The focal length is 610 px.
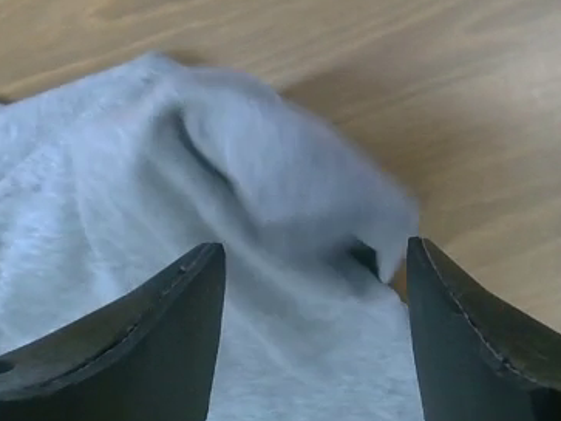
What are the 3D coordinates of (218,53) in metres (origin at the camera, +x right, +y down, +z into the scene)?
(-0.028, -0.071, 0.276)

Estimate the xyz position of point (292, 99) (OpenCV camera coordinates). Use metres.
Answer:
(0.006, -0.049, 0.269)

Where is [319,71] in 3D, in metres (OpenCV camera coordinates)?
(0.017, -0.060, 0.264)

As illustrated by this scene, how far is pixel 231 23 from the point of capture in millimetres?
273

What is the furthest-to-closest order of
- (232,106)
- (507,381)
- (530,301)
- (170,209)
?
(530,301)
(170,209)
(232,106)
(507,381)

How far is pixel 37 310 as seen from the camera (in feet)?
0.923

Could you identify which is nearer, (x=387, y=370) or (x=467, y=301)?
(x=467, y=301)

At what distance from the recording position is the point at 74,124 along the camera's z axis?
27.9 centimetres

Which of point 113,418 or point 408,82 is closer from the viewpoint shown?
point 113,418

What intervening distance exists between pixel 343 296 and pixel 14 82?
194mm

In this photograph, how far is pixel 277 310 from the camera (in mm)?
264

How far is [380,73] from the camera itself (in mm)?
256

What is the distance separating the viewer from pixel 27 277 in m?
0.281

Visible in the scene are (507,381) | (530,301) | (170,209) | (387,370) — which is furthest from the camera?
(387,370)

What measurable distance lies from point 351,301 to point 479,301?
0.514 feet

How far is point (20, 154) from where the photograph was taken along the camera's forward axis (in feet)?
0.952

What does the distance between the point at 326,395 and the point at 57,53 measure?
0.677 ft

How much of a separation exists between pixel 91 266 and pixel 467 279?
19.7cm

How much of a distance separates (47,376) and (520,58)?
0.222 meters

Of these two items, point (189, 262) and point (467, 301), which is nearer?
point (467, 301)

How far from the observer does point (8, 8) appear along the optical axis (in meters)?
0.306

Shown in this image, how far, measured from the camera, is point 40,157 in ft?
0.926

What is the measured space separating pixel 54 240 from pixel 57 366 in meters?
0.213
